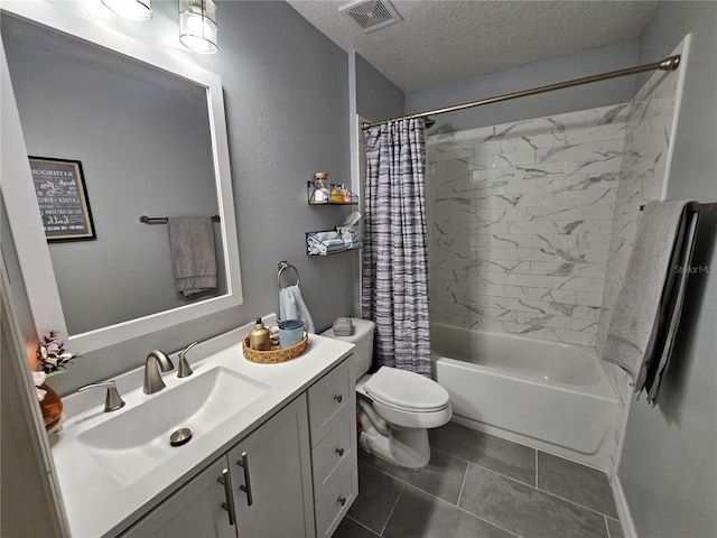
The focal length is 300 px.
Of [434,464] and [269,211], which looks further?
[434,464]

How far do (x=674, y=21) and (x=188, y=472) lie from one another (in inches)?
98.0

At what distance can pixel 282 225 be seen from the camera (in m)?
1.58

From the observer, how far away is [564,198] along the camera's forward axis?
2.20 meters

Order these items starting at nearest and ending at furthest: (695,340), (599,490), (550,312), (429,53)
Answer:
(695,340) → (599,490) → (429,53) → (550,312)

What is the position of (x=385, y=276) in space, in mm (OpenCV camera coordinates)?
(191, 51, 2082)

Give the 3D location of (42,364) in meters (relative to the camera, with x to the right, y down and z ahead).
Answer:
(-0.84, 0.25, 0.79)

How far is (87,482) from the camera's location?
0.68 meters

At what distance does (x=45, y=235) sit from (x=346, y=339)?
136 centimetres

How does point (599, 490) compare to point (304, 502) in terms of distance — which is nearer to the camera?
point (304, 502)

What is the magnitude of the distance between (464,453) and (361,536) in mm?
805

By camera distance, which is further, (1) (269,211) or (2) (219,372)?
(1) (269,211)

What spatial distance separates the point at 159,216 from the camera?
1.09 m

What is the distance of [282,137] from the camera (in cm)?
153

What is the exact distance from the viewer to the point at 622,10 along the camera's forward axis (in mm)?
1610

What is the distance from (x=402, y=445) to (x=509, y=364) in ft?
4.18

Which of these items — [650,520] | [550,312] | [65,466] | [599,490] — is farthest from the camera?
[550,312]

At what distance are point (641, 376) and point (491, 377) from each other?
0.90 meters

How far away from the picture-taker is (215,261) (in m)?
1.27

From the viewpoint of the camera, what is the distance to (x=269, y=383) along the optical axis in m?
1.07

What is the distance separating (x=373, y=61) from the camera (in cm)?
207

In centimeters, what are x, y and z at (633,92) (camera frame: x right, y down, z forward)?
(178, -114, 193)

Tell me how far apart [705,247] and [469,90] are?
6.47 feet
